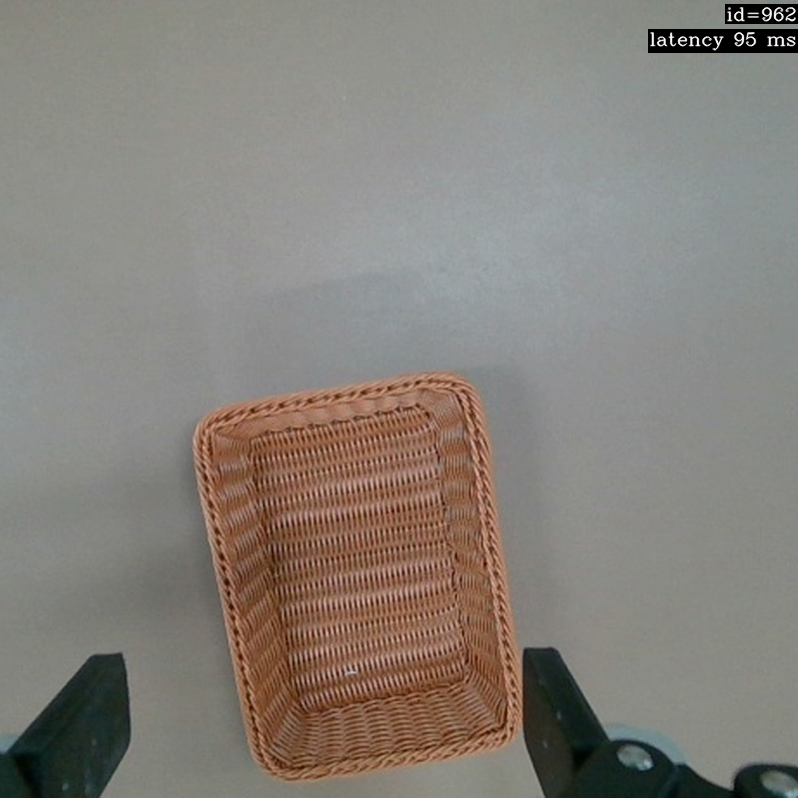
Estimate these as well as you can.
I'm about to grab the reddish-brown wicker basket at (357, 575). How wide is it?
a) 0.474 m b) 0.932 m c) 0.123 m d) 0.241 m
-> d
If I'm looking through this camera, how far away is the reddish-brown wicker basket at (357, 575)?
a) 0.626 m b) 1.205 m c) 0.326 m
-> a
